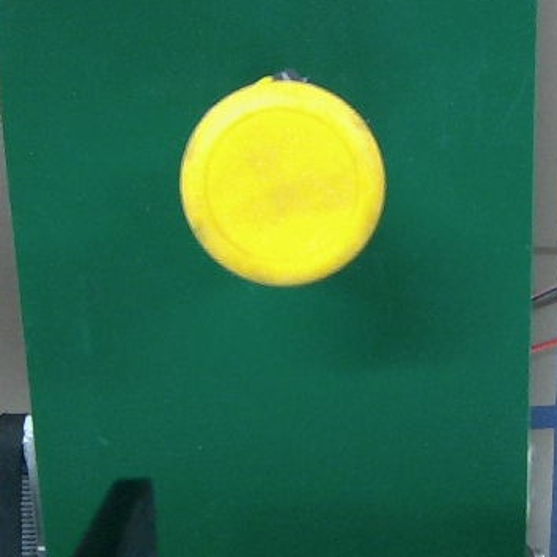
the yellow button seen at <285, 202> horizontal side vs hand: Left.
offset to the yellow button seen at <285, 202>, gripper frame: Left 1.9 cm, then up 6.5 cm, then forward 0.5 cm.
